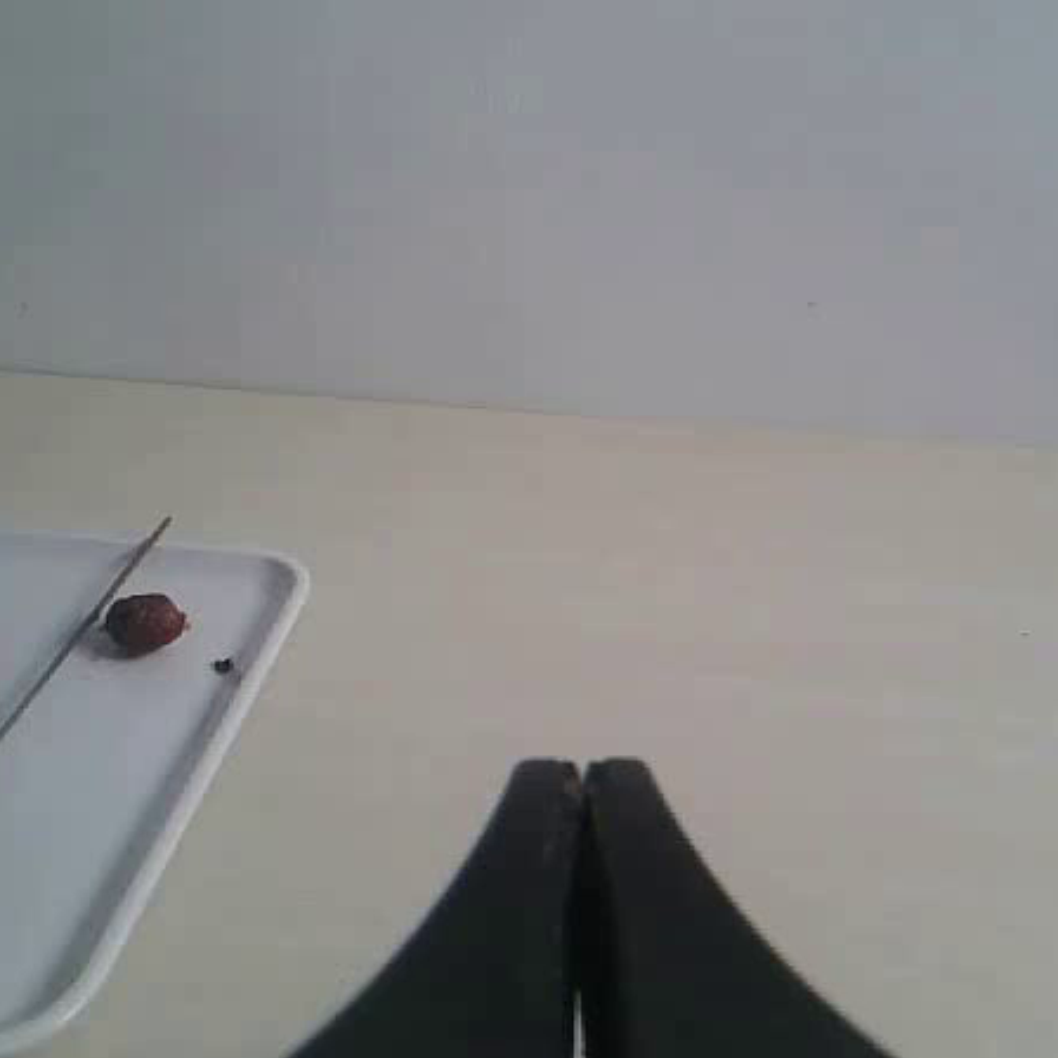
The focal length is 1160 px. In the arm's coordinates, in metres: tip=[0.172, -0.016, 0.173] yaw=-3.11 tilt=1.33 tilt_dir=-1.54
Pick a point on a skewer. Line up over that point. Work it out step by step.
Skewer: pixel (10, 723)
Where the gripper would land: below the picture
Gap right in the picture: about -0.200 m
Gap up in the picture: about 0.235 m
Picture right, in the arm's axes = (cos(yaw), sin(yaw)) = (cos(-3.11), sin(-3.11)) = (-1.000, -0.032)
Picture up, in the arm's axes = (-sin(yaw), cos(yaw)) = (0.032, -1.000)
Move = gap right * picture right + gap up * picture up = -0.200 * (-1.000, -0.032) + 0.235 * (0.032, -1.000) = (0.208, -0.229) m
Goal = tip + move = (0.172, -0.016) + (0.208, -0.229) = (0.380, -0.245) m
Length of the move = sqrt(0.208^2 + (-0.229)^2) = 0.309 m
Lined up before moving (within 0.02 m)? 0.309 >= 0.02, so no
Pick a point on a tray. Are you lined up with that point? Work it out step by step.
Tray: pixel (107, 804)
Where the gripper would land: below the picture
Gap right in the picture: about -0.152 m
Gap up in the picture: about 0.197 m
Picture right, in the arm's axes = (cos(yaw), sin(yaw)) = (cos(-3.11), sin(-3.11)) = (-1.000, -0.032)
Picture up, in the arm's axes = (-sin(yaw), cos(yaw)) = (0.032, -1.000)
Move = gap right * picture right + gap up * picture up = -0.152 * (-1.000, -0.032) + 0.197 * (0.032, -1.000) = (0.158, -0.192) m
Goal = tip + move = (0.172, -0.016) + (0.158, -0.192) = (0.330, -0.208) m
Length of the move = sqrt(0.158^2 + (-0.192)^2) = 0.249 m
Lined up (within 0.02 m)? 0.249 >= 0.02, so no
